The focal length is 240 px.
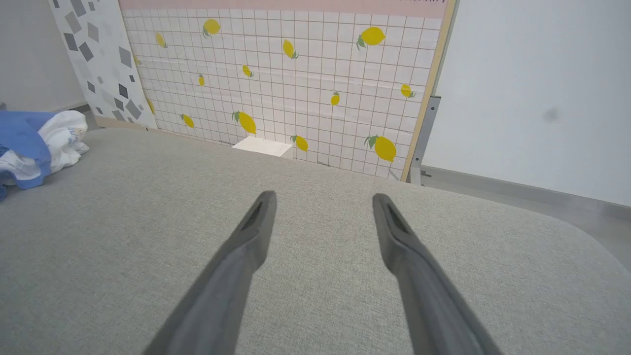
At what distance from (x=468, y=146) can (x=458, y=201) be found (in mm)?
738

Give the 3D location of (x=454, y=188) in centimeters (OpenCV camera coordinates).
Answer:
(62.1, 5.4, 109.0)

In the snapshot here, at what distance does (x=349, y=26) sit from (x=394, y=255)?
83.8 cm

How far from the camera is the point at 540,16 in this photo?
2.380 feet

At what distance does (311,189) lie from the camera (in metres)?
0.386

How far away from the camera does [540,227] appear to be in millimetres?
353

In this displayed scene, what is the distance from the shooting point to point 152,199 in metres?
0.344

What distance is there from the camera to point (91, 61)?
1.200m

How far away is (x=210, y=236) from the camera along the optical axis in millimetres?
292

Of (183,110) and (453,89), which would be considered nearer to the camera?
(453,89)

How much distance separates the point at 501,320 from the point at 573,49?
0.984 metres

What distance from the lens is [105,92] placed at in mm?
1291

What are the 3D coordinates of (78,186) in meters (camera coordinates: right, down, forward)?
(-0.372, 0.016, 0.366)

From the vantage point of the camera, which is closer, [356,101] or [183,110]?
[356,101]

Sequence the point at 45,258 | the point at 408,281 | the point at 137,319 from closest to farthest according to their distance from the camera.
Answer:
the point at 408,281 → the point at 137,319 → the point at 45,258

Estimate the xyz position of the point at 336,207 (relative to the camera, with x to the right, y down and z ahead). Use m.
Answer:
(0.030, 0.045, 0.350)

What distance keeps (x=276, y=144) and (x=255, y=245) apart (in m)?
0.982

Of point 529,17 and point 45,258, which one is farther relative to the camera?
point 529,17

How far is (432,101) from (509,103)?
0.883 ft

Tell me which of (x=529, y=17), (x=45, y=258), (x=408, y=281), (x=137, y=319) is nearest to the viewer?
(x=408, y=281)

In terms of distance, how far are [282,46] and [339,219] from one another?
0.752m

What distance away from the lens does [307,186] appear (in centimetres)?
39.7

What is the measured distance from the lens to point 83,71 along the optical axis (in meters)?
1.258
